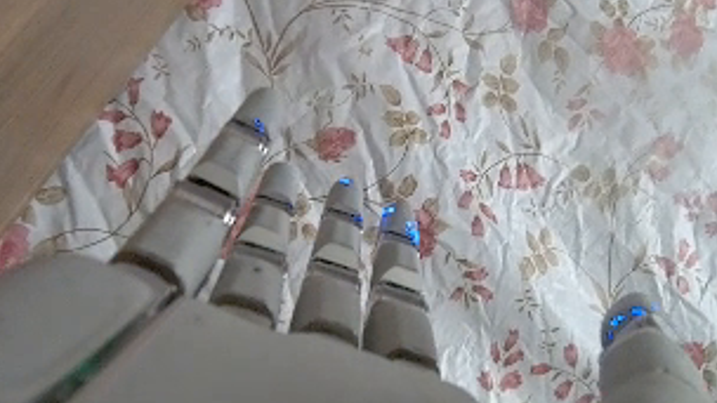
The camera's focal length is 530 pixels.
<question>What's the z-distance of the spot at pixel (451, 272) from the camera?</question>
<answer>54.0cm</answer>
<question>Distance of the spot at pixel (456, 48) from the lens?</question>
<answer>57.2cm</answer>
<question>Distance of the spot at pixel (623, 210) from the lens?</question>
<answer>58.1cm</answer>
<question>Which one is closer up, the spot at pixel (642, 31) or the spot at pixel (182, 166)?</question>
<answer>The spot at pixel (182, 166)</answer>
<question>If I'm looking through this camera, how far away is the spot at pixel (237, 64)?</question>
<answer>53.5cm</answer>
